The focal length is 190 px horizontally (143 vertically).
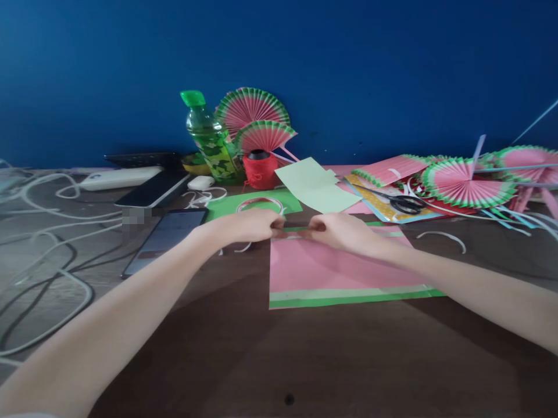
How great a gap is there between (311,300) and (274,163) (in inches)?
12.04

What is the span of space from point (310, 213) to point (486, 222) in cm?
29.6

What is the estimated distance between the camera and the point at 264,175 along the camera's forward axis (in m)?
0.37

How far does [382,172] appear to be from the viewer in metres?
0.37

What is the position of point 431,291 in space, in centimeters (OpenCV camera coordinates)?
(18.4, 13.3, 20.2)

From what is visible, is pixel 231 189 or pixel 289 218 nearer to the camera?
pixel 289 218

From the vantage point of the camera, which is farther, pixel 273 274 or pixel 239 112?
pixel 239 112

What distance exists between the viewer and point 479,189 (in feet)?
0.96

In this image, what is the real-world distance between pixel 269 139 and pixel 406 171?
290 millimetres

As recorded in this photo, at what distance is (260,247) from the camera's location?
0.29m

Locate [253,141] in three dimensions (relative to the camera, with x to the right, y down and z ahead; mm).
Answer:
(-49, -182, 386)

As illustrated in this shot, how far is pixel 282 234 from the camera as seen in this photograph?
0.28m

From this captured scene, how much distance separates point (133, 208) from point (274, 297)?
31.1 cm

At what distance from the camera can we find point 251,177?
1.237ft

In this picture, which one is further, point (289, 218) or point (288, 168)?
point (288, 168)

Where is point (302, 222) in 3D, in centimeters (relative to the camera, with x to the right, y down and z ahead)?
(4.1, 3.0, 31.6)

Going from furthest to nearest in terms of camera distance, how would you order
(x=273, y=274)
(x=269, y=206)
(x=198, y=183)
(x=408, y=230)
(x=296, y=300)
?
(x=198, y=183) → (x=269, y=206) → (x=408, y=230) → (x=273, y=274) → (x=296, y=300)

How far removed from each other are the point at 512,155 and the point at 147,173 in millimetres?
770

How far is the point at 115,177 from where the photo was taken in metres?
0.43

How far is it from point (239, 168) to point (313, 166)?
159 millimetres

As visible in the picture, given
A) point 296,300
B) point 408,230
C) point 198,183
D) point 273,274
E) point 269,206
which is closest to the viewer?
point 296,300

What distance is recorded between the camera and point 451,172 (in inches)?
12.78

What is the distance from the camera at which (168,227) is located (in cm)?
32.3
